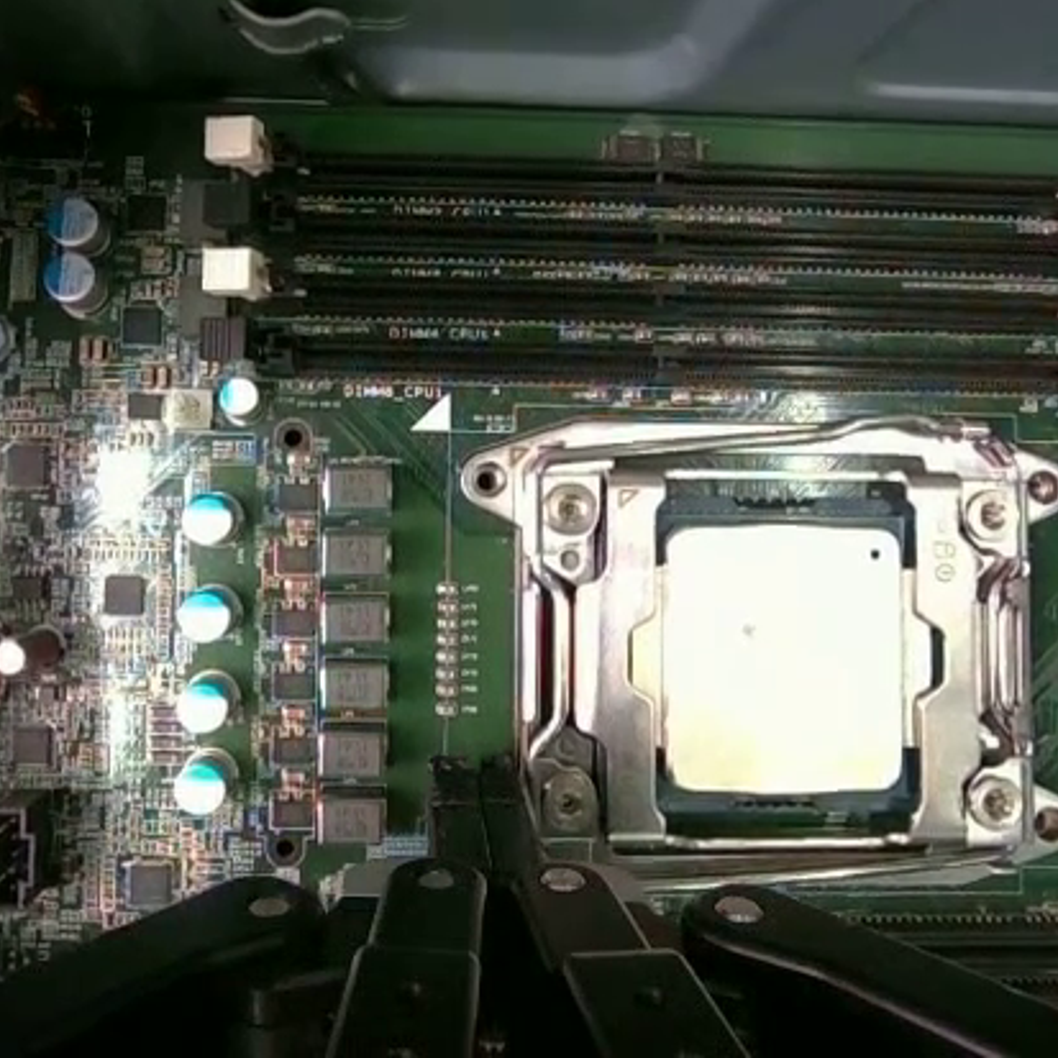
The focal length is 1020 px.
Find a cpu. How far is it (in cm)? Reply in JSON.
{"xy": [787, 659], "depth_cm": 16.3}
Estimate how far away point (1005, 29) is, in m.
0.147
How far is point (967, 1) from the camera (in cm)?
14.0
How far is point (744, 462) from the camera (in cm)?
16.9
